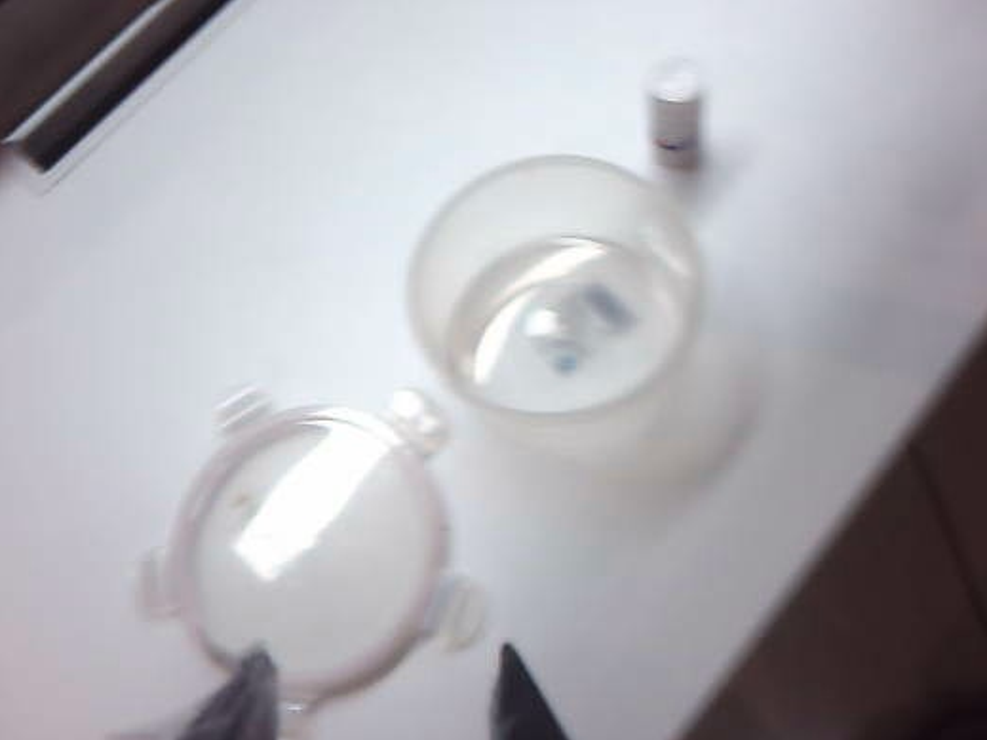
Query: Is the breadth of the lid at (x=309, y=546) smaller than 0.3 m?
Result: Yes
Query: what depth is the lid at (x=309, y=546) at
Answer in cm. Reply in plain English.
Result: The range from the camera to the lid at (x=309, y=546) is 49 cm.
